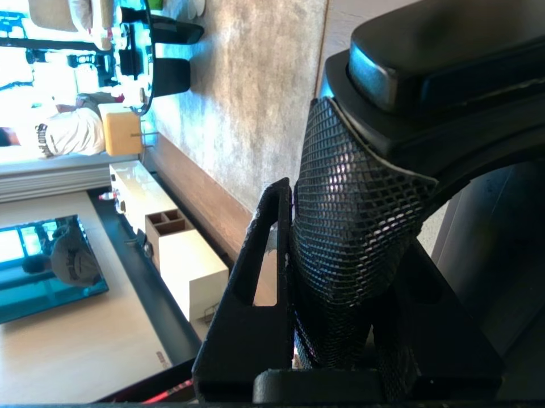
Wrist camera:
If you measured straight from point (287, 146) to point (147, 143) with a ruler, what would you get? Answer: 258 centimetres
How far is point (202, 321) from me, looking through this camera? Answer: 278 centimetres
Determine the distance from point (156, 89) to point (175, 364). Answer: 197 centimetres
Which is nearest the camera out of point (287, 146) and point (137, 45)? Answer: point (287, 146)
